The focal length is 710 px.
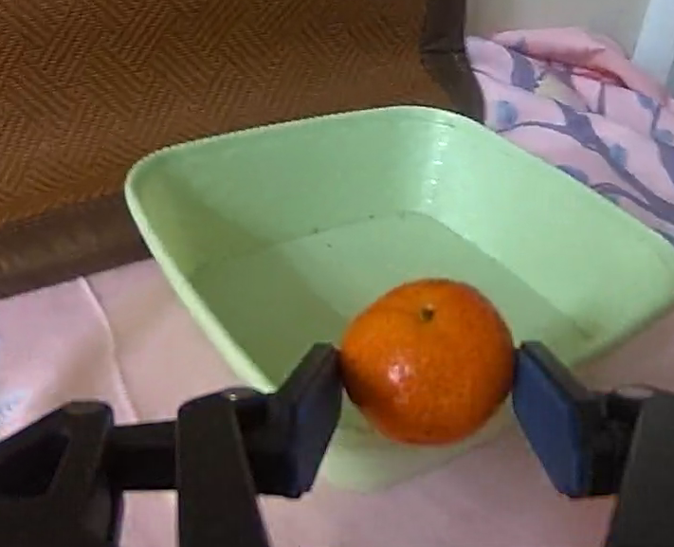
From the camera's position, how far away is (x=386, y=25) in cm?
39.8

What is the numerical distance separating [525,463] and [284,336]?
0.101 meters

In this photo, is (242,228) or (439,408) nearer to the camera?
(439,408)

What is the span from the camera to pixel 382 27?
0.397 metres

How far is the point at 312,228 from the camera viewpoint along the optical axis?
32.3cm

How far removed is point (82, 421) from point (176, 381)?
5.95 inches

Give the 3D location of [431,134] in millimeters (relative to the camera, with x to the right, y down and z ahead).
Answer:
(45, -67, 332)

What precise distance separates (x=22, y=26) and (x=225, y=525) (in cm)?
29.5

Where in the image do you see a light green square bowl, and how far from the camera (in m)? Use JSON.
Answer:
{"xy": [269, 190], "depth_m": 0.305}

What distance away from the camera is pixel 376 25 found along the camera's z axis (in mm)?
394

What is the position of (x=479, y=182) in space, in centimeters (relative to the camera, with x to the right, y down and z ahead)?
(6.6, -4.2, 32.1)

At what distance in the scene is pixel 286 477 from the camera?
107mm

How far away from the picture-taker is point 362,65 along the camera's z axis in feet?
1.333

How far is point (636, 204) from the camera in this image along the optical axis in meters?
0.371

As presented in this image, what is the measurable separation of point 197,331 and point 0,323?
0.082 metres

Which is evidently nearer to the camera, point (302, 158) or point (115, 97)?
point (302, 158)

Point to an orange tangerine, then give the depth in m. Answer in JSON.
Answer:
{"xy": [428, 360], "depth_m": 0.138}

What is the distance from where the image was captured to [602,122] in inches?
16.81

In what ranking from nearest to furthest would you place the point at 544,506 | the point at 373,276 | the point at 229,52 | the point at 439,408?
1. the point at 439,408
2. the point at 544,506
3. the point at 373,276
4. the point at 229,52
